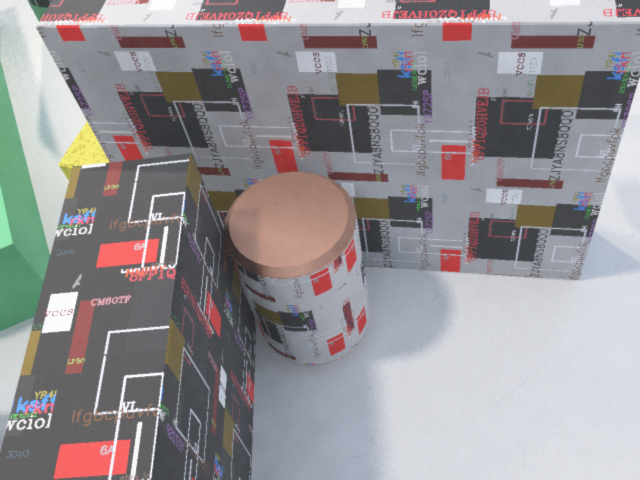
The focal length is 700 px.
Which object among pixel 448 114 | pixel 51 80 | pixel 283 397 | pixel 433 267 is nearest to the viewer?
pixel 448 114

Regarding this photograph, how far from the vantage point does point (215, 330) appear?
1.191ft

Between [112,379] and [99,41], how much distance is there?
0.18 m

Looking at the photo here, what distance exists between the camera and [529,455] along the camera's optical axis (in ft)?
1.31

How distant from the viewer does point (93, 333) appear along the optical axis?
294 mm

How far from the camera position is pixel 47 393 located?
28.0cm

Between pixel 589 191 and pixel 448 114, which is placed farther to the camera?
pixel 589 191

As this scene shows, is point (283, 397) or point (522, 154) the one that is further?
point (283, 397)

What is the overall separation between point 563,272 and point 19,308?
371mm

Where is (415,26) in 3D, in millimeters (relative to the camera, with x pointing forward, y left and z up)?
(321, -44, 98)

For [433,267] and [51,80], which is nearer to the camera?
[433,267]

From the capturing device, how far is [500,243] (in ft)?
1.45

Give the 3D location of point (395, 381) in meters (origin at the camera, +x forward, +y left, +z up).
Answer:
(0.436, -0.047, -0.088)

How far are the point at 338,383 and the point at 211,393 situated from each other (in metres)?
0.12

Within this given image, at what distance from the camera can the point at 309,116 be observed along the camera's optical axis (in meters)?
0.38

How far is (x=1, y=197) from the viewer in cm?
47.2

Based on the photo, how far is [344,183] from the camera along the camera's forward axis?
0.42 meters

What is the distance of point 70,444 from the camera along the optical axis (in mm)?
266

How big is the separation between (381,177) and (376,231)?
5.4cm

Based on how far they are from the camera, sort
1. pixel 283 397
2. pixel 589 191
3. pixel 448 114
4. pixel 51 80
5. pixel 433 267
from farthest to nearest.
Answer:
pixel 51 80, pixel 433 267, pixel 283 397, pixel 589 191, pixel 448 114

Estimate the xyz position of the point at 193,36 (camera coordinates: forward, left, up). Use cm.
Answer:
(34.8, 6.3, 10.1)

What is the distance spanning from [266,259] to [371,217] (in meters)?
0.10

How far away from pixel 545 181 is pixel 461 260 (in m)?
0.09
